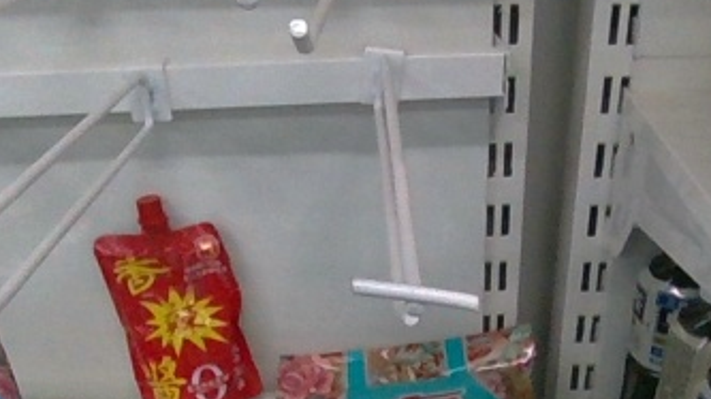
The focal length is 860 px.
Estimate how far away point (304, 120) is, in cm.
57.5
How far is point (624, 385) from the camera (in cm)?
68.2
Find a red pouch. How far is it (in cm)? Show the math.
Pixel: (171, 284)
Endpoints: (122, 325), (238, 287)
Span in pixels = sqrt((238 - 122)**2 + (325 - 287)**2) = 122 px
True span ~ 9.0 cm
Distance = focal length * true span / span in pixels = 860 * 9.0 / 122 = 63.4 cm
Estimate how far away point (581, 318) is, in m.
0.691
